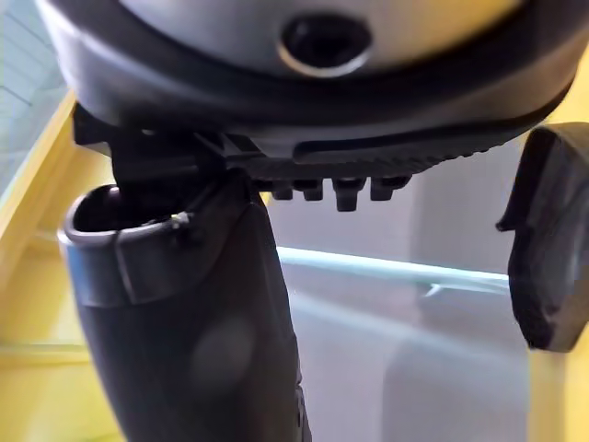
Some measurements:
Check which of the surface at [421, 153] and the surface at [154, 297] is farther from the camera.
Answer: The surface at [421, 153] is deeper.
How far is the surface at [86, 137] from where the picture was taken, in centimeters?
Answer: Approximately 5.9 centimetres.
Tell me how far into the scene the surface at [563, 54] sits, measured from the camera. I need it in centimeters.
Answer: I'd estimate 4.7 centimetres.
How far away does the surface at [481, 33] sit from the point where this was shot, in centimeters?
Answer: Depth: 4.4 centimetres.
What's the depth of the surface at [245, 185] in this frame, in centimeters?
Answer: That's 6.7 centimetres.
